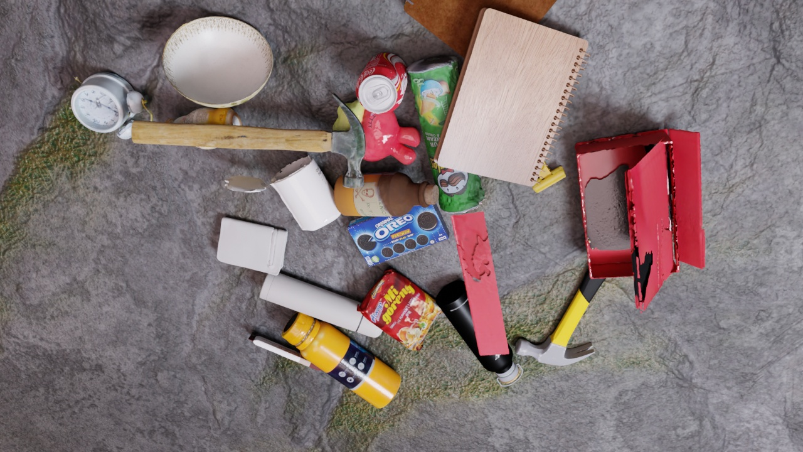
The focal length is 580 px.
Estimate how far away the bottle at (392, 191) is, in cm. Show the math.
Opposite edges: (333, 194), (438, 194)
Physical span: about 15.8 cm
Span in the image = 438 - 333 = 105 px
Distance from the camera = focal length * physical span / span in the image = 580 * 15.8 / 105 = 87.3 cm
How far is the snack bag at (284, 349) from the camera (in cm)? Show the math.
Opposite edges: (249, 338), (318, 368)
Physical span: about 14.3 cm
Span in the image = sqrt((318 - 249)^2 + (368 - 338)^2) = 75 px
Distance from the camera = focal length * physical span / span in the image = 580 * 14.3 / 75 = 110.6 cm
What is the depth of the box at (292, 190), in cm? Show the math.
Opposite edges: (226, 188), (316, 163)
Physical span: about 14.5 cm
Span in the image = sqrt((316 - 226)^2 + (188 - 163)^2) = 93 px
Distance from the camera = focal length * physical span / span in the image = 580 * 14.5 / 93 = 90.4 cm
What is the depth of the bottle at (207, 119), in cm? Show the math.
Opposite edges: (198, 147), (237, 114)
Physical span: about 7.7 cm
Span in the image = sqrt((237 - 198)^2 + (147 - 114)^2) = 51 px
Distance from the camera = focal length * physical span / span in the image = 580 * 7.7 / 51 = 87.6 cm
